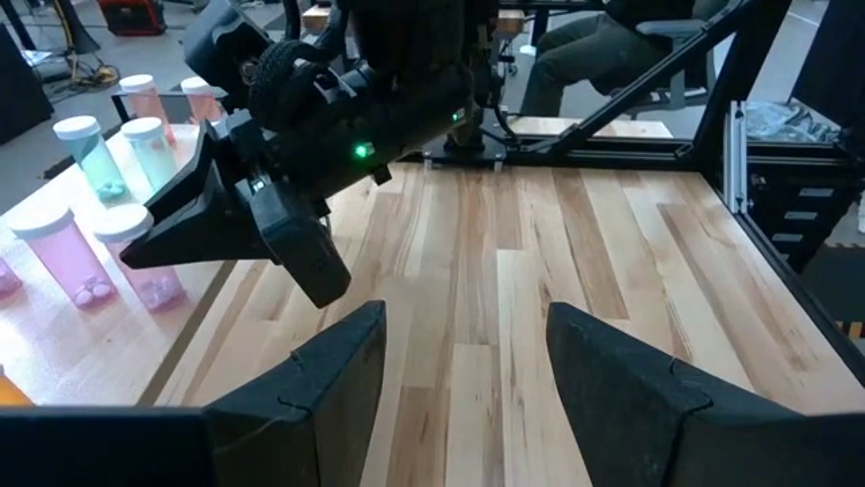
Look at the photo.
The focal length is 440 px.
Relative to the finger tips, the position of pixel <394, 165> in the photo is higher.
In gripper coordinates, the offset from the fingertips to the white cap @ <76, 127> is 280 millimeters left, 29 millimeters up and 237 millimeters forward.
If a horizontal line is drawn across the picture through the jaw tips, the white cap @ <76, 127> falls above it.
